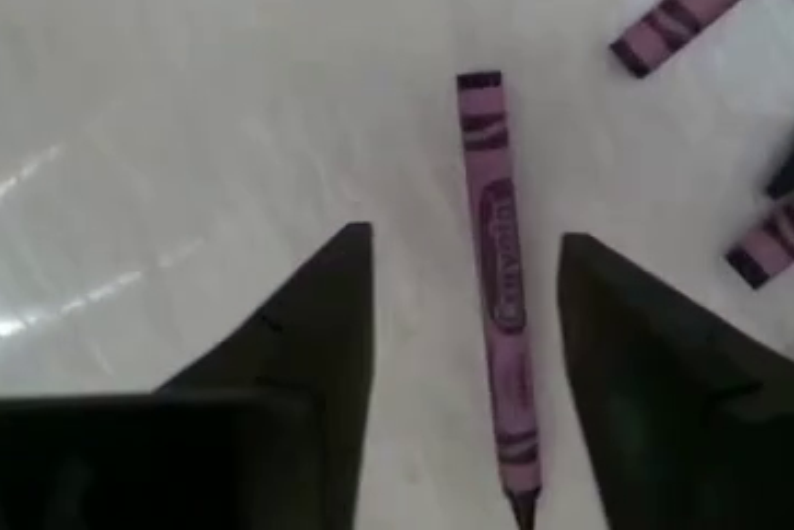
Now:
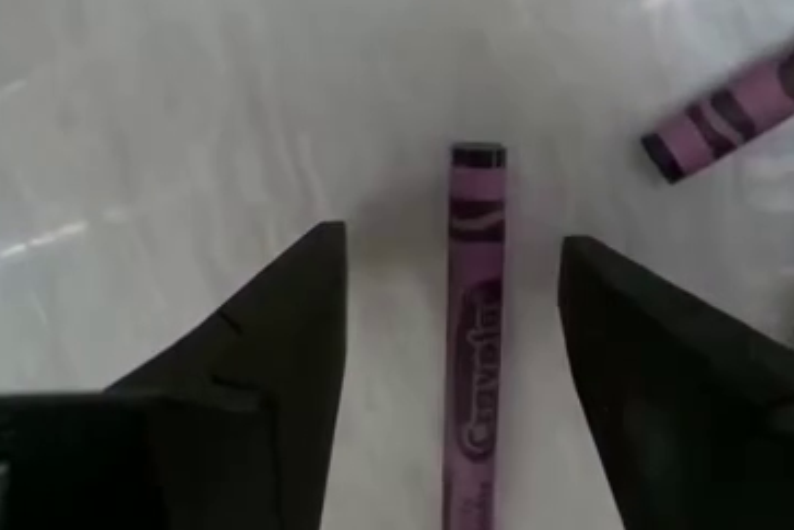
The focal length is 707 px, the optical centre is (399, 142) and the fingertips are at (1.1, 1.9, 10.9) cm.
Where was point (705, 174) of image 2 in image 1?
[666, 66]
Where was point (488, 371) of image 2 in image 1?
[509, 256]
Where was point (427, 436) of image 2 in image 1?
[467, 323]
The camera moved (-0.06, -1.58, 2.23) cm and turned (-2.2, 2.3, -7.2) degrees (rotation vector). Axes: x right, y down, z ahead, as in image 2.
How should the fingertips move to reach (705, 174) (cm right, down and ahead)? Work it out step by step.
Match in image 1: (666, 66)
Lens distortion: small
Corrected for the turn = (666, 66) rotated by (2.2, -2.3, 7.2) degrees = (644, 72)
Disparity in y = 72 − 174 = -102 px
Pixels from centre = 72 − 142 = -70 px
Depth = (focal length × move down − pixels from centre × move ahead) ÷ disparity = (707 × (-1.58) − (-70) × 2.23) ÷ (-102) = (-1117.06 − (-156.1)) ÷ (-102) = -960.96 ÷ (-102) = 9.4 cm
Right of the camera = (x − centre x) × depth ÷ focal length = (705 − 399) × 9.4 ÷ 707 = 4.1 cm
Down from the camera = (y − centre y) × depth ÷ focal length = (174 − 142) × 9.4 ÷ 707 = 0.4 cm
Offset = (right, down, depth) − fingertips = (4.1, 0.4, 9.4) − (1.1, 1.9, 10.9) = (3.0, -1.5, -1.5) cm
Between the fingers? no
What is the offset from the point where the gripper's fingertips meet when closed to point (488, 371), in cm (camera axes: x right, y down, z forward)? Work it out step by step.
Match in image 1: (509, 256)
Lens distortion: small
Corrected for the turn = (509, 256) rotated by (2.2, -2.3, 7.2) degrees = (466, 239)
Disparity in y = 239 − 371 = -132 px
Pixels from centre = 239 − 142 = 97 px
Depth = (focal length × move down − pixels from centre × move ahead) ÷ disparity = (707 × (-1.58) − 97 × 2.23) ÷ (-132) = (-1117.06 − 216.31) ÷ (-132) = -1333.37 ÷ (-132) = 10.1 cm
Right of the camera = (x − centre x) × depth ÷ focal length = (488 − 399) × 10.1 ÷ 707 = 1.3 cm
Down from the camera = (y − centre y) × depth ÷ focal length = (371 − 142) × 10.1 ÷ 707 = 3.3 cm
Offset = (right, down, depth) − fingertips = (1.3, 3.3, 10.1) − (1.1, 1.9, 10.9) = (0.2, 1.4, -0.8) cm
Between the fingers? maybe
